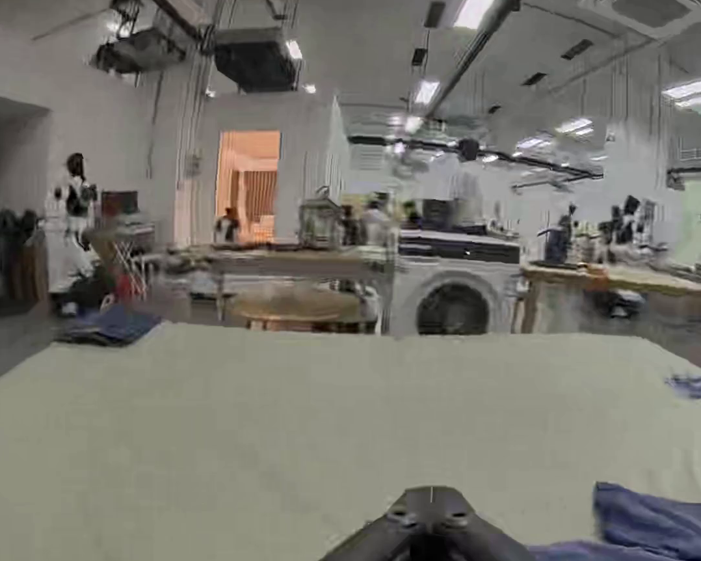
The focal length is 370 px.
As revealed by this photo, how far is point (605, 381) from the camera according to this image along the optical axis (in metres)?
0.753

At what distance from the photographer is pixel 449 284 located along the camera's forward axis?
1.624 meters

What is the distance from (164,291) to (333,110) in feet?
13.604

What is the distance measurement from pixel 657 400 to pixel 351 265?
4.364ft

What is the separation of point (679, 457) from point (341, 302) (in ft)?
5.829

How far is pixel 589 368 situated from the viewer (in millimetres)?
844

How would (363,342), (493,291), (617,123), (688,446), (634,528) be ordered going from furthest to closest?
(617,123), (493,291), (363,342), (688,446), (634,528)

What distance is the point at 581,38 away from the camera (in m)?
5.624

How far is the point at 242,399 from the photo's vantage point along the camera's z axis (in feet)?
2.227

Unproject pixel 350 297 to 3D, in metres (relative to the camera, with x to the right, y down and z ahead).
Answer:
(0.001, 0.099, 2.172)

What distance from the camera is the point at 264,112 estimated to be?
6.168 m

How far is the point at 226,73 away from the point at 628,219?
6094 millimetres

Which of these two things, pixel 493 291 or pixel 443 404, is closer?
pixel 443 404

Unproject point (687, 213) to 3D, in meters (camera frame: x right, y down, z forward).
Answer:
(4.839, -1.204, 3.865)

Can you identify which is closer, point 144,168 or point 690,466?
point 690,466

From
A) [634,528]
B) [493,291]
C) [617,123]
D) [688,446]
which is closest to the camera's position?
[634,528]

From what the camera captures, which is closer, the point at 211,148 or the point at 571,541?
the point at 571,541

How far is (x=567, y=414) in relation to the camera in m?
0.620

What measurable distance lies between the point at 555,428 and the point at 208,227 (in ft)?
21.730

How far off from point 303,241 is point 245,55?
176.96 inches

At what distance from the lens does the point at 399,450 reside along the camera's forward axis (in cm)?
53.7

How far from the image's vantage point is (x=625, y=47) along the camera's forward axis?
16.369ft

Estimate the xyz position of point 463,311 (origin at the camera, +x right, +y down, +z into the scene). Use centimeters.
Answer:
(53.4, 14.2, 169.1)
